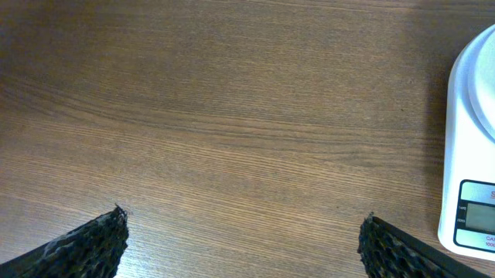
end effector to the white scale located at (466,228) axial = 8.2 cm.
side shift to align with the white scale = 18.1 cm to the right.
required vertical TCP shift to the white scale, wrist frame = 8.4 cm down.
